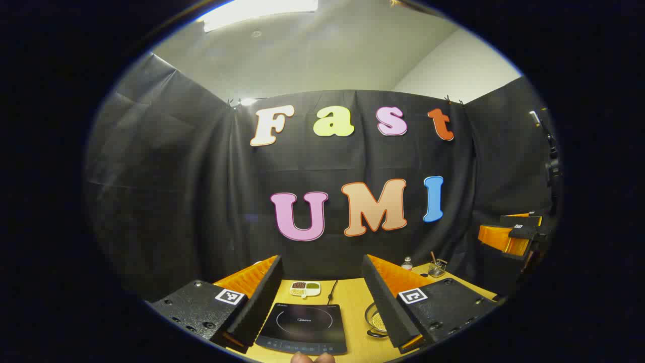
Is pixel (347, 153) in excess of 40 centimeters from the lens? Reply YES or NO.
YES

Measure how far pixel (250, 214) and pixel (273, 133) are from each other. Measure in centimetres.
approx. 53.8 centimeters

What's the z-distance of pixel (381, 199) from the camera in centimetres?
approx. 76.8 centimeters

What's the depth of pixel (350, 267) in this frame in centimetres?
approx. 77.2 centimeters

Report the depth value at pixel (228, 263). Measure in centimetres.
approx. 72.2 centimeters

